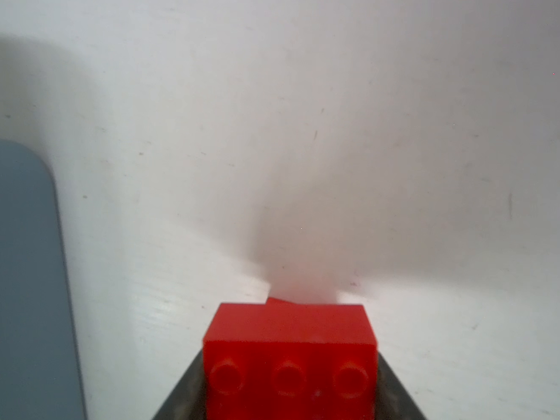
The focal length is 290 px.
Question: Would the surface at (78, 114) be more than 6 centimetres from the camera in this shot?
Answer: yes

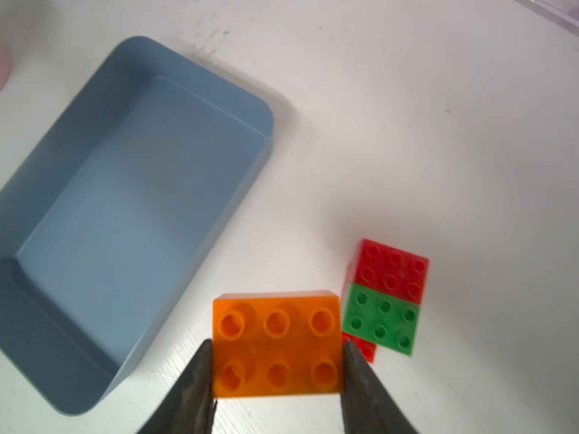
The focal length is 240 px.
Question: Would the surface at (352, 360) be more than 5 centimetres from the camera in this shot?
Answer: yes

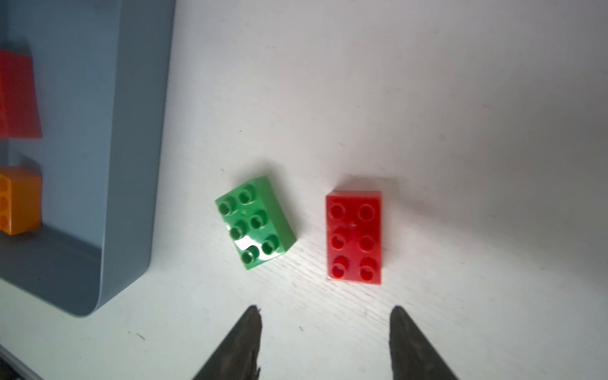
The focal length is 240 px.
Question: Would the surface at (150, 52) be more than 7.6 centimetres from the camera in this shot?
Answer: yes

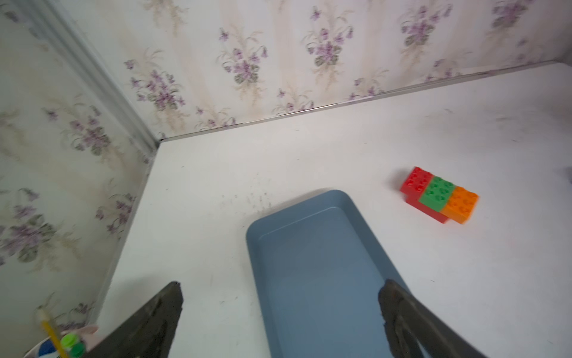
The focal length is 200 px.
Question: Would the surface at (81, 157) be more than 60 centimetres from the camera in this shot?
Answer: no

